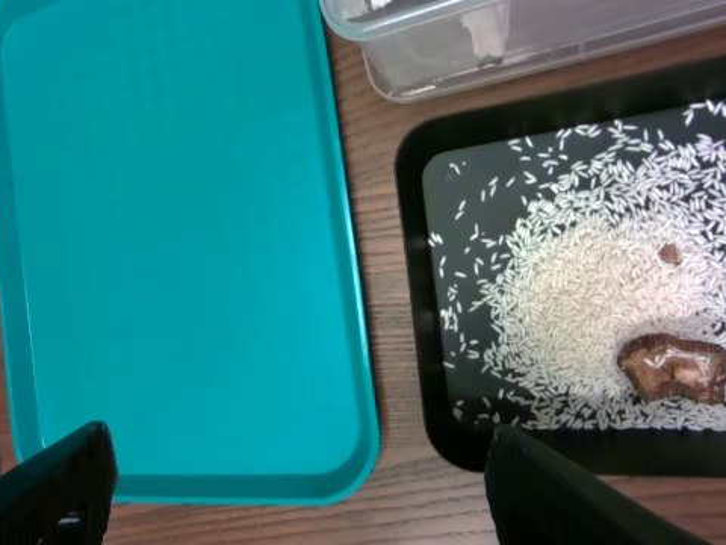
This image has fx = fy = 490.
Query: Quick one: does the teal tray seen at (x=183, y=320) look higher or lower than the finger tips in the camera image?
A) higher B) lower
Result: A
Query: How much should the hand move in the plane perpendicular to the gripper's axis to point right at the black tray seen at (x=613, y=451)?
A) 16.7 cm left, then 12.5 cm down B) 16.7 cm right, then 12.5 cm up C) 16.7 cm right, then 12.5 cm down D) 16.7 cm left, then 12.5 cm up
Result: C
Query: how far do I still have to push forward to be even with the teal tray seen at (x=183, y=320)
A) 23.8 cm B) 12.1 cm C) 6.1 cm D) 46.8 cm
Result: A
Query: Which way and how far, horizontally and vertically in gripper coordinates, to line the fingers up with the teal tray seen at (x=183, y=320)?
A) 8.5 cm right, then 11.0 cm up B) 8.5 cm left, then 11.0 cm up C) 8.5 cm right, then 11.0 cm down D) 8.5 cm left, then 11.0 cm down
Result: D
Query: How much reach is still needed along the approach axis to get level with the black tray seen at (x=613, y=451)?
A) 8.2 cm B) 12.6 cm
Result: B
